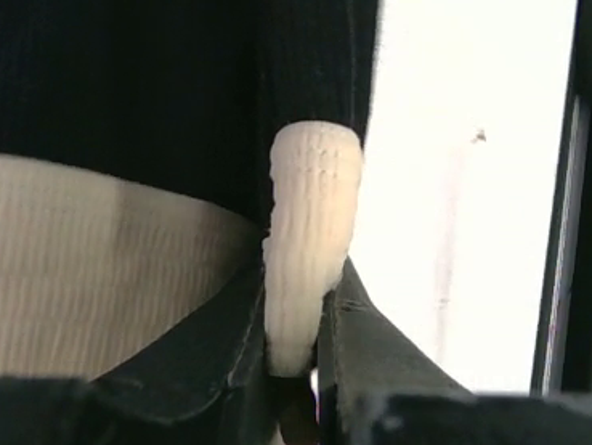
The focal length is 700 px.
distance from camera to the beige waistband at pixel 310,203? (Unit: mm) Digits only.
115

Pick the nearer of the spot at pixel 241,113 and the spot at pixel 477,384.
spot at pixel 241,113

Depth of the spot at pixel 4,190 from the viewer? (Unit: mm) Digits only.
122

